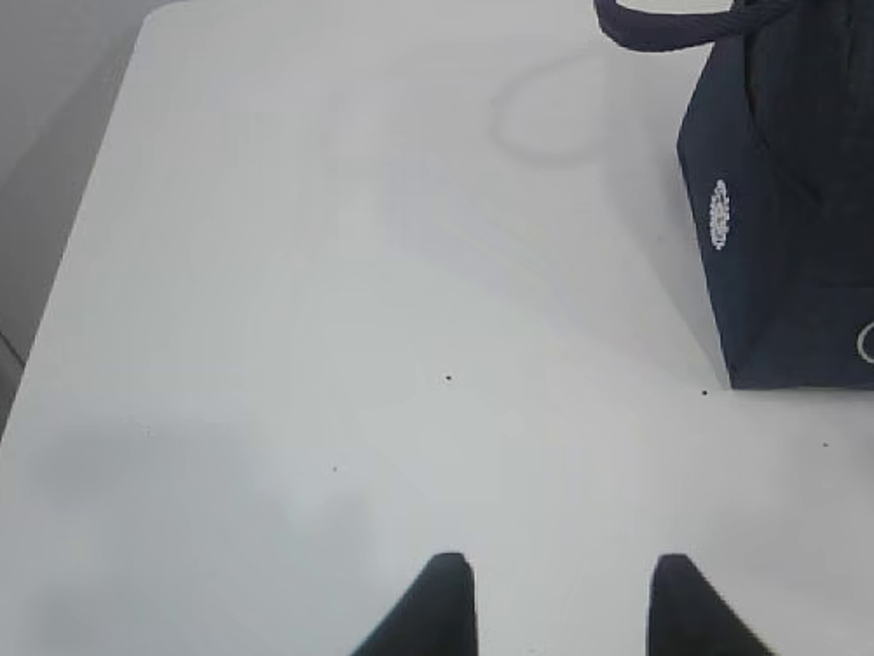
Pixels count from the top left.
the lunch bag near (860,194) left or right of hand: right
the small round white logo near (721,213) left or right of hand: right
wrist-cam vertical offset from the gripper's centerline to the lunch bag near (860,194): up by 2.2 centimeters
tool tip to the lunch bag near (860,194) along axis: 24.7 centimeters
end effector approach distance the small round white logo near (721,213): 35.0 centimeters
